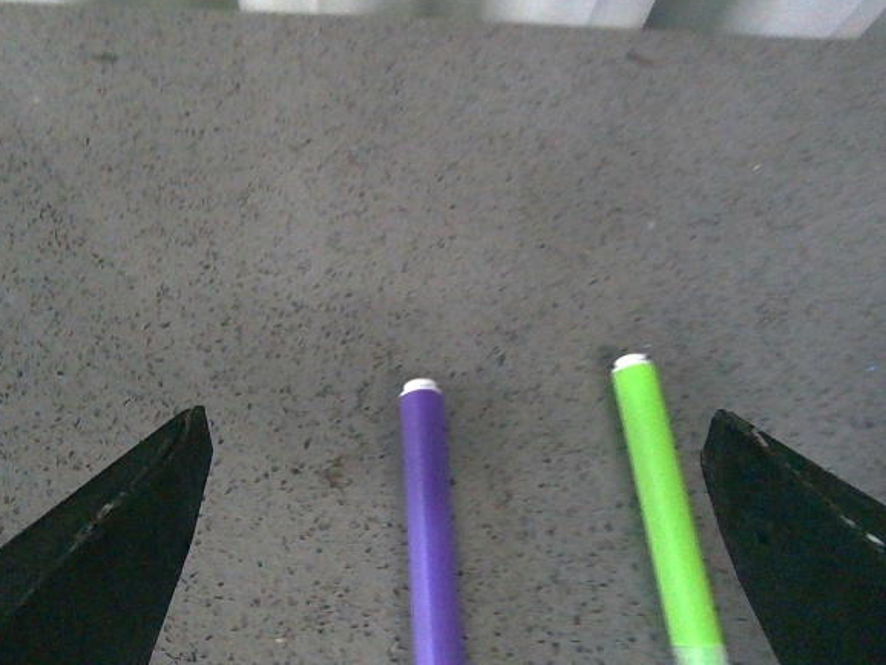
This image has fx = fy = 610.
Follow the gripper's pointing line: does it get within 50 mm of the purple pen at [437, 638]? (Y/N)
N

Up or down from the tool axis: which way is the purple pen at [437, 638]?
down

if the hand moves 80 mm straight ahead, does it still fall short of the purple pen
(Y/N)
N

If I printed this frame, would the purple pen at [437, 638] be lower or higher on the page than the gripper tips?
lower

